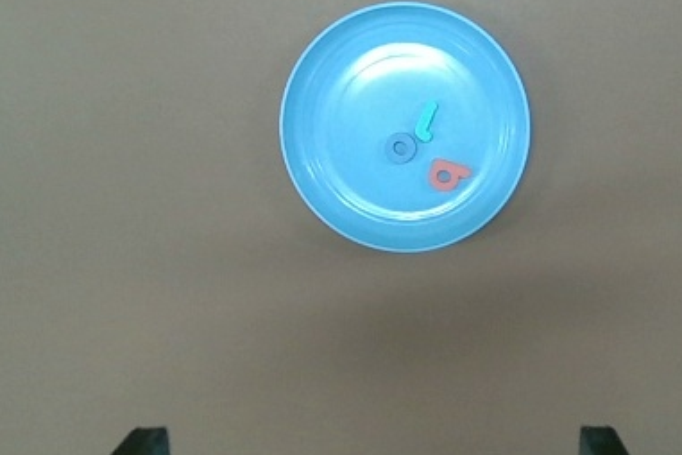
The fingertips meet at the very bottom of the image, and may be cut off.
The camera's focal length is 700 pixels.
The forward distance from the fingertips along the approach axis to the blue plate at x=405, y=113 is 40.7 cm.
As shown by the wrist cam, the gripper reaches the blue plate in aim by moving up.
